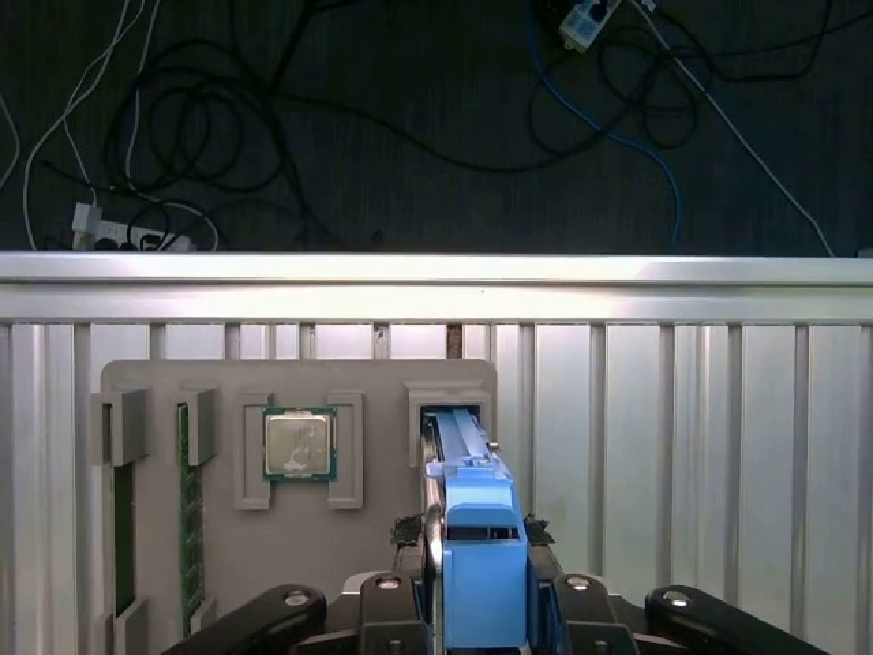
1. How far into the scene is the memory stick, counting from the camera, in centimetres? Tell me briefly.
It's roughly 27 cm from the lens.
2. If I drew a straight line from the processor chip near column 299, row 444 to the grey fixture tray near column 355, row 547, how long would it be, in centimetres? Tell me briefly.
roughly 7 cm
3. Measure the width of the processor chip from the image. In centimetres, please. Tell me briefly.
Approximately 4 cm.
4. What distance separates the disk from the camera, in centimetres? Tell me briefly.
It's 13 cm away.
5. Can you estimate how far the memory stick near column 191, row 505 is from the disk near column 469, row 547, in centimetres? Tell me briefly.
Roughly 19 cm in a straight line.
